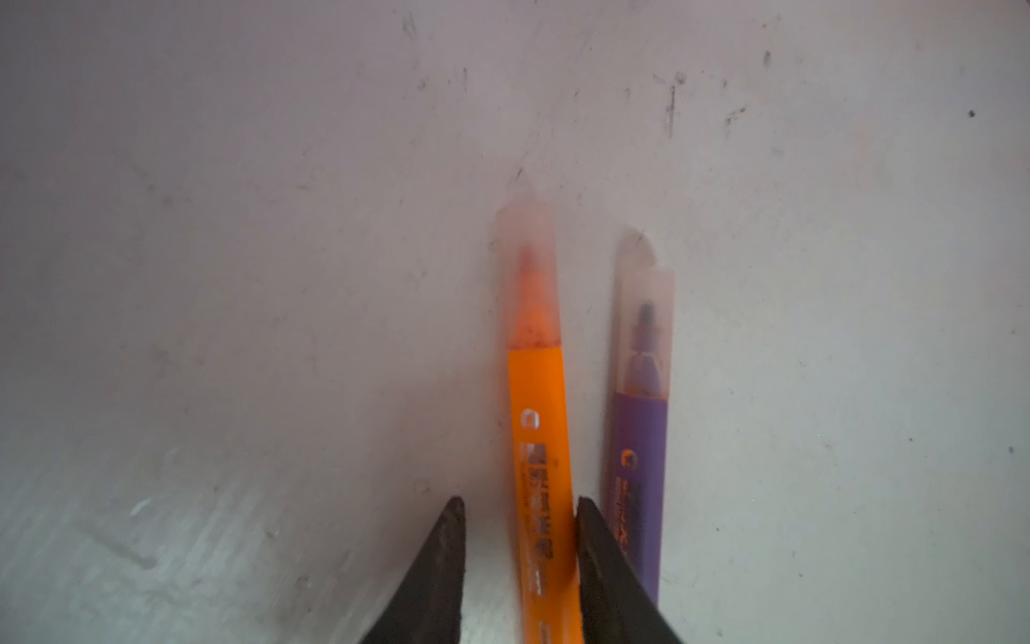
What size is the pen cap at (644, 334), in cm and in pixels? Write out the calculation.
Real size ≈ 3.9 cm
Edge pixels: (641, 396), (648, 267)
Apparent size = √((648 − 641)² + (396 − 267)²) = 129 px
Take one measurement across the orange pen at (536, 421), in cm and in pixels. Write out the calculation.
Real size ≈ 1.4 cm
Edge pixels: (512, 423), (566, 419)
Apparent size = √((566 − 512)² + (423 − 419)²) = 54 px
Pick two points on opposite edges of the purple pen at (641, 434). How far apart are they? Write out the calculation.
Real size ≈ 1.6 cm
Edge pixels: (612, 433), (665, 436)
Apparent size = √((665 − 612)² + (436 − 433)²) = 53 px
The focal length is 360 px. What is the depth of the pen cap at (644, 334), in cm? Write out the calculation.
Depth = focal length × real size ÷ apparent size = 360 × 3.9 ÷ 129 = 10.9 cm
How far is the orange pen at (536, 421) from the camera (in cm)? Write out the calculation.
Depth = focal length × real size ÷ apparent size = 360 × 1.4 ÷ 54 = 9.3 cm
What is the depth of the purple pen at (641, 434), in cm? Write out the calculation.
Depth = focal length × real size ÷ apparent size = 360 × 1.6 ÷ 53 = 10.9 cm
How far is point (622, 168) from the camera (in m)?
0.117
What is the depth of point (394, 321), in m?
0.095
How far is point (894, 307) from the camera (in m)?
0.157
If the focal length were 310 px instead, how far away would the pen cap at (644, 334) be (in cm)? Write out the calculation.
Depth = focal length × real size ÷ apparent size = 310 × 3.9 ÷ 129 = 9.4 cm
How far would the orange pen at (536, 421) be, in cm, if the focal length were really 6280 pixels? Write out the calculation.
Depth = focal length × real size ÷ apparent size = 6280 × 1.4 ÷ 54 = 162.8 cm
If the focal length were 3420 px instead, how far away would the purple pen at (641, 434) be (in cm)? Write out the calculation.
Depth = focal length × real size ÷ apparent size = 3420 × 1.6 ÷ 53 = 103.2 cm
